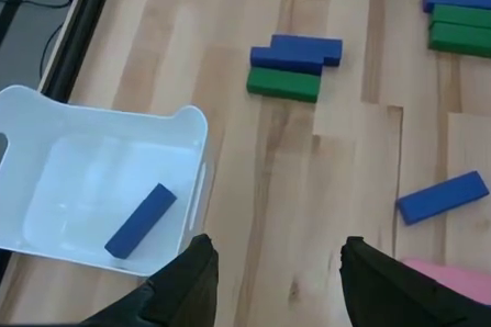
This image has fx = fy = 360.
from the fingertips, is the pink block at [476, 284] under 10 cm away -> no
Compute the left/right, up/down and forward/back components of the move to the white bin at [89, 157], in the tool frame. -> 17.5 cm to the left / 3.8 cm down / 25.8 cm forward
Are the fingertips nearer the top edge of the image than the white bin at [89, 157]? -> no
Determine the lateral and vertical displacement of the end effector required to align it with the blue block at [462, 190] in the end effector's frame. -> 18.0 cm to the right / 5.3 cm down
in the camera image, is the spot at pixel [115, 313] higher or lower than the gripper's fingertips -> lower
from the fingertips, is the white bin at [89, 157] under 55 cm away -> yes
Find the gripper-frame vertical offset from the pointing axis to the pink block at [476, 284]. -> 11.7 cm down
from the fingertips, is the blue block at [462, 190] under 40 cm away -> yes
